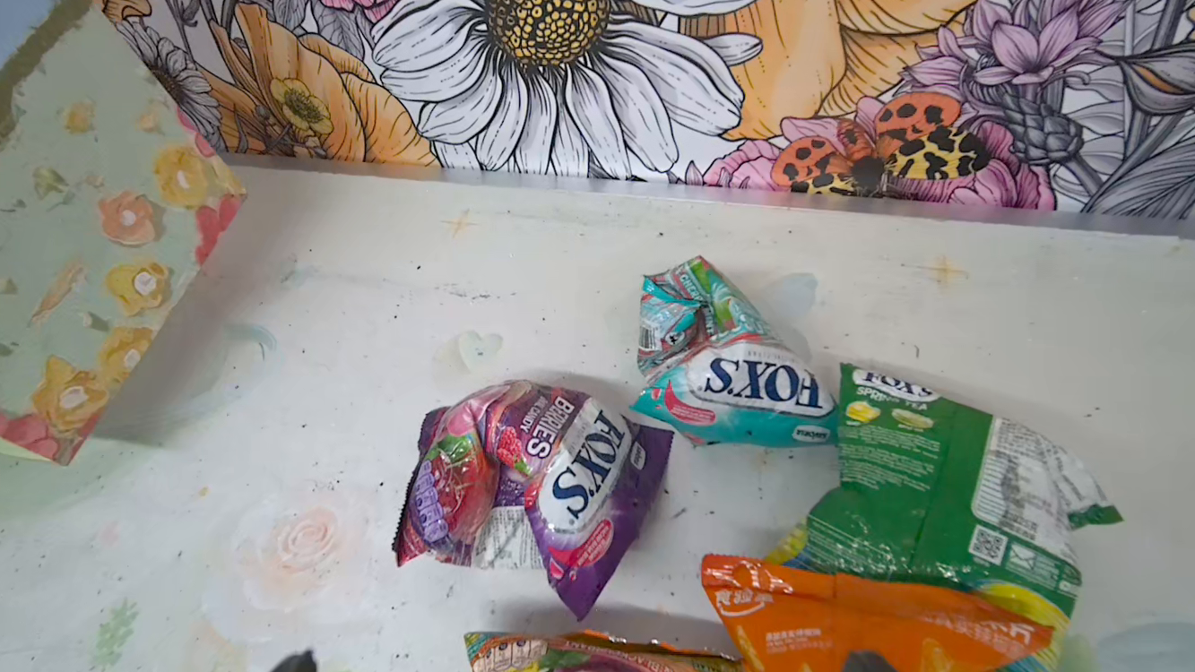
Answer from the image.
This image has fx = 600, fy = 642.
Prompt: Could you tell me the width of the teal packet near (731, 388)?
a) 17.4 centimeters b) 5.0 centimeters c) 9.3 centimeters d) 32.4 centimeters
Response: c

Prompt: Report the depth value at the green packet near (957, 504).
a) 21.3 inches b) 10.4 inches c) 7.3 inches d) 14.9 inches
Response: b

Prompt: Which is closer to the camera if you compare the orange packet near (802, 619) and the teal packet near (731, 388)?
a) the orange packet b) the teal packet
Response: a

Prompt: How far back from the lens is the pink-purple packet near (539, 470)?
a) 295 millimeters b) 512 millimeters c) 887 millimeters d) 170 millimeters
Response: a

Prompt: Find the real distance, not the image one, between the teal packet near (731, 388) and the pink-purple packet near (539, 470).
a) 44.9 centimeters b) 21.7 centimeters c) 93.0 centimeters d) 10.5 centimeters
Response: d

